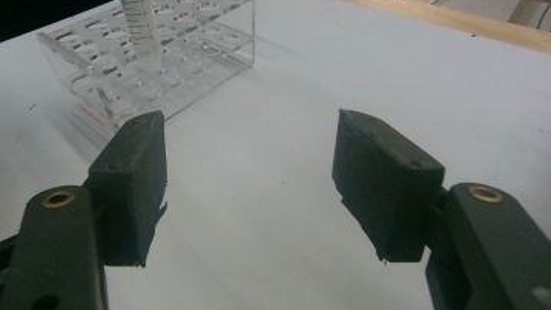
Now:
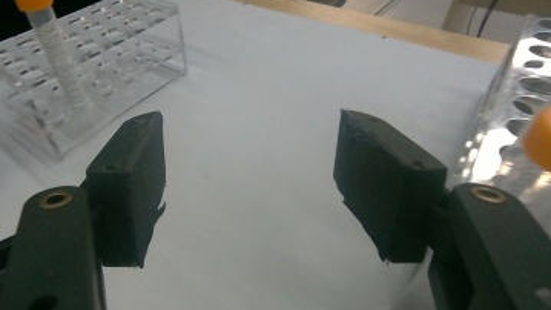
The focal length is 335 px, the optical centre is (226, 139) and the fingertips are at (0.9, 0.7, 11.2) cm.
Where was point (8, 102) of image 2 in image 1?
[72, 86]
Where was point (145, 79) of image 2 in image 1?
[212, 69]
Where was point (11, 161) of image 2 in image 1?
[73, 151]
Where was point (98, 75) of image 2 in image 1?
[165, 64]
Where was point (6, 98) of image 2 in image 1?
[70, 83]
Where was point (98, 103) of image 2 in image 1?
[165, 94]
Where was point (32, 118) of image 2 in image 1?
[99, 107]
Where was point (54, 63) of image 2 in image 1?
[124, 49]
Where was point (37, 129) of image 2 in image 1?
[102, 118]
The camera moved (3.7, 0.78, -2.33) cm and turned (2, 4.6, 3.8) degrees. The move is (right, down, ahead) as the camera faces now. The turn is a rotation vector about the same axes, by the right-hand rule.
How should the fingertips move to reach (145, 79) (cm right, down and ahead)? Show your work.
In image 1: (212, 69)
Lens distortion: small
Without the rotation = (212, 69) rotated by (-2, -4.6, -3.8) degrees = (181, 83)
Disparity in x = 181 - 145 = 36 px
Pixels from centre = 181 - 226 = -45 px
Depth = (focal length * move right - pixels from centre * move ahead) / disparity = (335 * 3.7 - (-45) * (-2.33)) / 36 = (1239.5 - 104.85) / 36 = 1134.65 / 36 = 31.5 cm
Right of the camera = (x - centre x) * depth / focal length = (145 - 226) * 31.5 / 335 = -7.6 cm
Down from the camera = (y - centre y) * depth / focal length = (79 - 139) * 31.5 / 335 = -5.6 cm
Offset = (right, down, depth) - fingertips = (-7.6, -5.6, 31.5) - (0.9, 0.7, 11.2) = (-8.5, -6.3, 20.3) cm
Between the fingers? no
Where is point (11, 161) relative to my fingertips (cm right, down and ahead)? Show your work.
In image 1: (73, 151)
Lens distortion: small
Without the rotation = (73, 151) rotated by (-2, -4.6, -3.8) degrees = (40, 175)
Disparity in x = 40 - 11 = 29 px
Pixels from centre = 40 - 226 = -186 px
Depth = (focal length * move right - pixels from centre * move ahead) / disparity = (335 * 3.7 - (-186) * (-2.33)) / 29 = (1239.5 - 433.38) / 29 = 806.12 / 29 = 27.8 cm
Right of the camera ≈ -18.0 cm
Down from the camera ≈ 1.9 cm
Offset = (right, down, depth) - fingertips = (-18.0, 1.9, 27.8) - (0.9, 0.7, 11.2) = (-18.9, 1.2, 16.6) cm
Between the fingers? no
